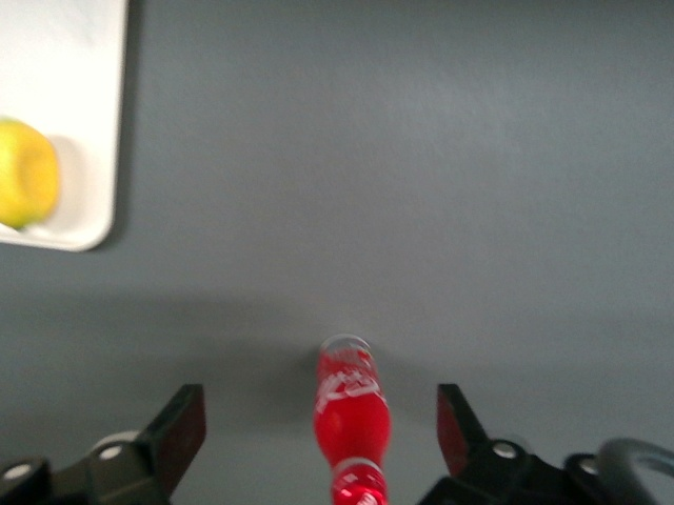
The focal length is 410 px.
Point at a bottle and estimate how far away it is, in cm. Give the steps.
Location: (351, 417)
Opposite edges: (313, 420), (391, 420)
Size in pixels = 391 − 313 = 78 px
Physical size ≈ 5.0 cm
Distance from the camera = focal length × physical size ÷ size in pixels = 410 × 5.0 ÷ 78 = 26.3 cm
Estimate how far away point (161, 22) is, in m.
0.332
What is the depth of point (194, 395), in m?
0.133
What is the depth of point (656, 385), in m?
0.380
